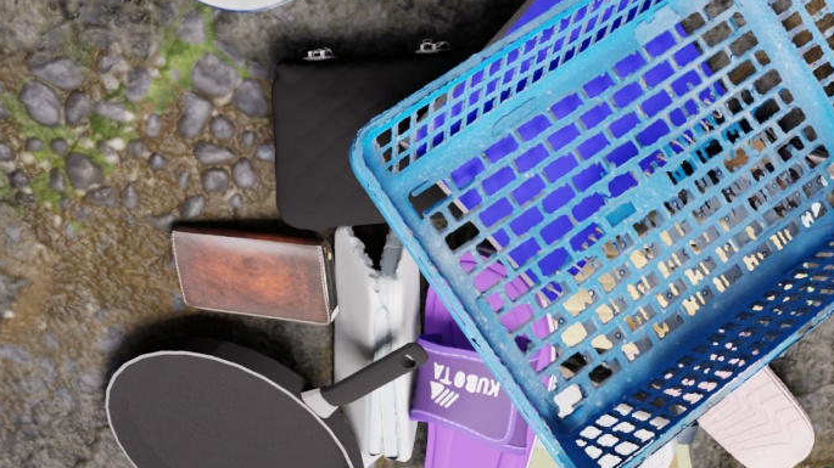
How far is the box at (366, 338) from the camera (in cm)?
89.8
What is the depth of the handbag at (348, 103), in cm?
80.8
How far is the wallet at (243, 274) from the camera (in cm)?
86.6
